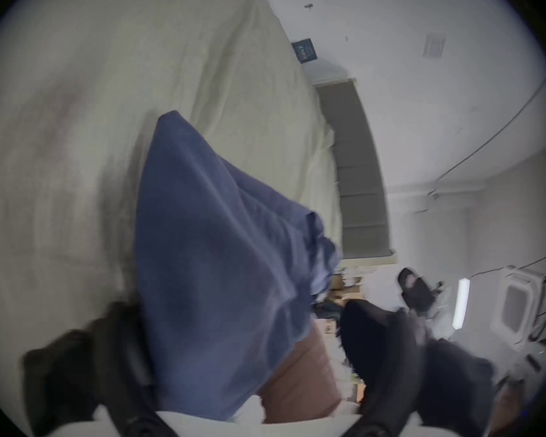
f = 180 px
Query: Let me know the depth of point column 201, row 69. Give it in cm. A rough figure will do.
Result: 10
Query: Identify the one closer to the camera: point column 276, row 65 or point column 389, row 132.
Result: point column 276, row 65
Query: Give the depth of point column 236, row 97 relative to the camera. Give it in cm. A rough figure will do.
Result: 15
